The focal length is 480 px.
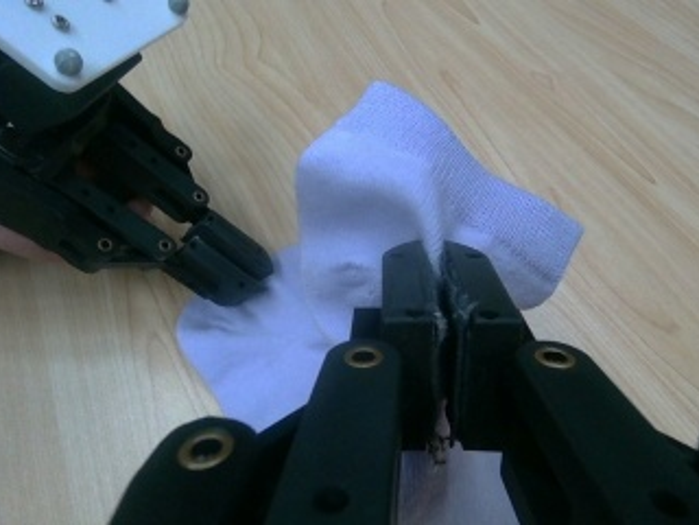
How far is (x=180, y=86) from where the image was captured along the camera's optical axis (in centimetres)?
32.4

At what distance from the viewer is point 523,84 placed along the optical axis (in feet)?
1.02

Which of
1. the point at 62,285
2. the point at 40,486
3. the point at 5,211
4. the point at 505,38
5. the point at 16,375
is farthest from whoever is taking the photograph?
the point at 505,38

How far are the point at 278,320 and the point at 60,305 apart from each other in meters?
0.11

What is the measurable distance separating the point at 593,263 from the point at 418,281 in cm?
19.1

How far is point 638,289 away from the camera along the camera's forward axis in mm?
231

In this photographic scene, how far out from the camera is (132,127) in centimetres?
20.7

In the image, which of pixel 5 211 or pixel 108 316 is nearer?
pixel 5 211

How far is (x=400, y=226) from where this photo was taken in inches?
4.13

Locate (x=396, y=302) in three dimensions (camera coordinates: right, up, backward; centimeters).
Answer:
(0.8, -0.7, -8.1)

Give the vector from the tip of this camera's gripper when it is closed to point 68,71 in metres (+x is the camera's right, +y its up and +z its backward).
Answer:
(-0.094, 0.061, -0.024)

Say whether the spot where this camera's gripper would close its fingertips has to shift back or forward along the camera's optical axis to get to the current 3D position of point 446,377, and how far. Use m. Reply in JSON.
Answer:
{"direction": "back", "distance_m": 0.028}

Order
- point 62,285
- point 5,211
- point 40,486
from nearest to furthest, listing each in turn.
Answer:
point 5,211 → point 40,486 → point 62,285

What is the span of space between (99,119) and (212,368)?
0.11m

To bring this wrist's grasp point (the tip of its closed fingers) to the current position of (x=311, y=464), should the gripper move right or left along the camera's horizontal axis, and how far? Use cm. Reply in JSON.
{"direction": "left", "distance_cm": 2.1}

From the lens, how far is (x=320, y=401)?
0.06 metres

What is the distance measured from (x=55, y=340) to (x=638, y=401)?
27.2 centimetres

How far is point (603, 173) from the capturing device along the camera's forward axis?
27.0cm

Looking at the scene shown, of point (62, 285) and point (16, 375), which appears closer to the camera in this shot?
point (16, 375)

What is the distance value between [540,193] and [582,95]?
94 mm

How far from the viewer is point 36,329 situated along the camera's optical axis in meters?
0.24

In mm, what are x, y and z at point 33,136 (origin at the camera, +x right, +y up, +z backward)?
(-107, 43, -168)

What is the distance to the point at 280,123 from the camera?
30.3cm

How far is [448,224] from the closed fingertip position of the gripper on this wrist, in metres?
0.02

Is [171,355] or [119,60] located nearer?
[119,60]

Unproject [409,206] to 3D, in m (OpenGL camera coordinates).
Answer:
(0.013, 0.012, -0.101)

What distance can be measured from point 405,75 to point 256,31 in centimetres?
11.8
